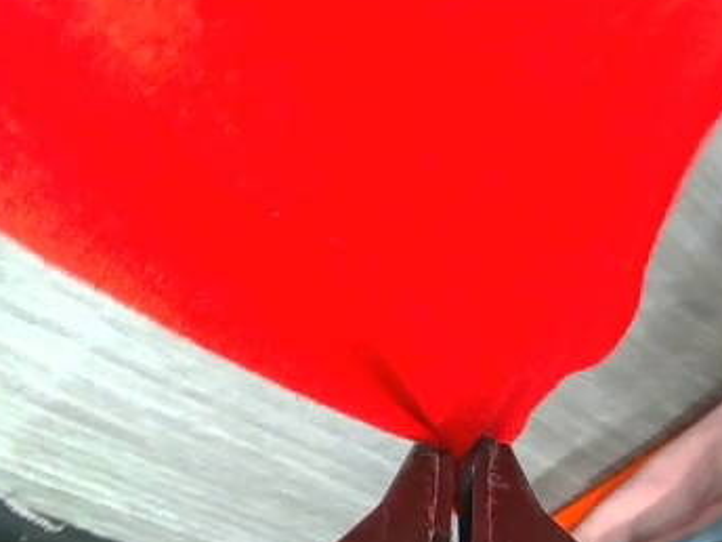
Operator: Has pixel [666, 28] got more than 0.2 metres of space between it and the camera?
Robot: No.
Operator: Please tell me the depth of pixel [311, 215] as seen from the camera. [m]
Robot: ~0.165 metres.
Operator: Between pixel [311, 215] and pixel [655, 278], what's the distance (m)?
Robot: ~0.081 metres.
Operator: What's the distance from my viewpoint to pixel [655, 278] (m)?
Robot: ~0.185 metres.
Operator: is the camera less than 0.1 metres away from pixel [265, 459]
Robot: No.
Operator: Estimate the camera's range to pixel [49, 427]. [m]
Robot: ~0.195 metres.
